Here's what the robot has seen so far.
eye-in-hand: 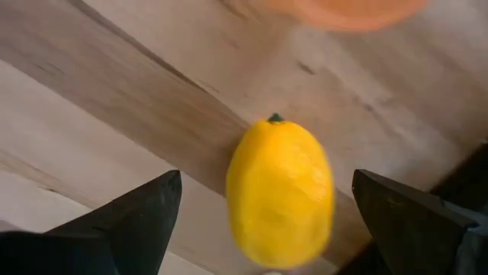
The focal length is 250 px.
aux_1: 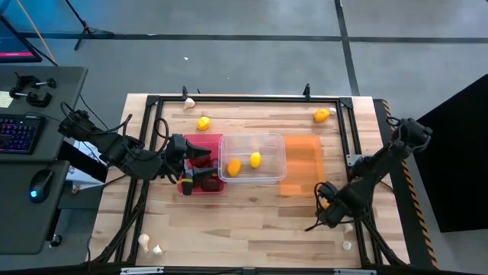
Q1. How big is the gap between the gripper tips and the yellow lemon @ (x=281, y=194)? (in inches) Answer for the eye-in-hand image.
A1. 0.5 inches

